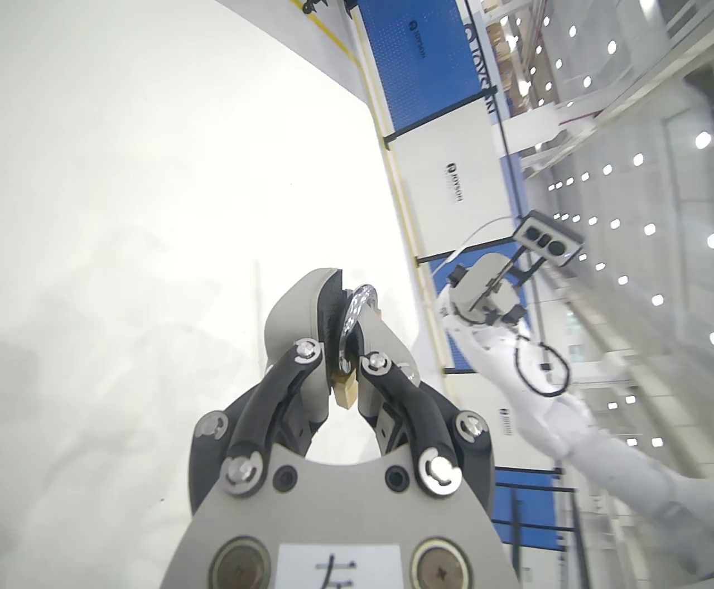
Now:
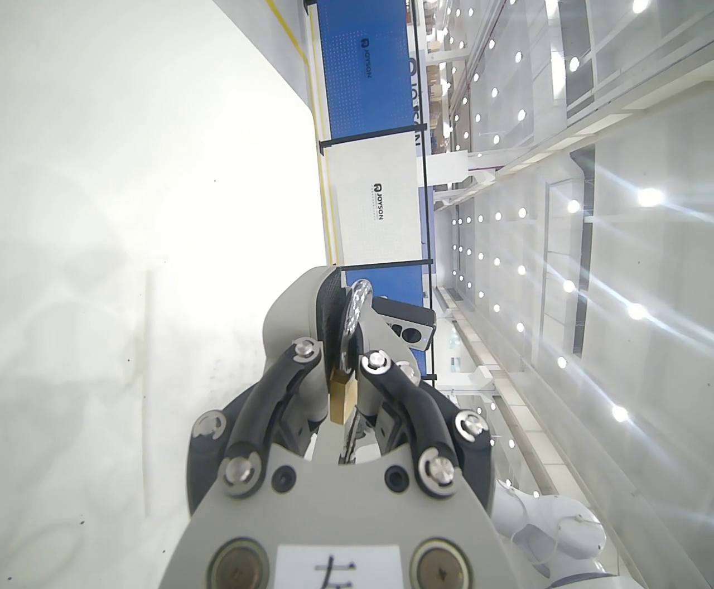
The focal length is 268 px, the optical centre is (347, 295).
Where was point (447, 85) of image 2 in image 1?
[514, 39]
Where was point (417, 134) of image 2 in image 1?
[488, 100]
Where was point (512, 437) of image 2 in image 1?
[657, 434]
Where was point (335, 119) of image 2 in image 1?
[396, 110]
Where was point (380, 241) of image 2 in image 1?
[463, 224]
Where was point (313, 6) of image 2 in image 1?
[356, 9]
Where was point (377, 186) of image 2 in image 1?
[451, 166]
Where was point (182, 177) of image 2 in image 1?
[262, 189]
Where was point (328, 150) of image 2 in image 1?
[393, 144]
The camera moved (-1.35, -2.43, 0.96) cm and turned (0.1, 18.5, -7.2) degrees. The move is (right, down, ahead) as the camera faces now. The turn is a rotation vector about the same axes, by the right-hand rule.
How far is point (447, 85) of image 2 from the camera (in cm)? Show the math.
In image 1: (514, 39)
Lens distortion: too large to triangulate
Depth by eye: about 567.2 cm
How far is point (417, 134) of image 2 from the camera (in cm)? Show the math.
In image 1: (488, 100)
Lens distortion: too large to triangulate
Depth by eye: about 244.6 cm
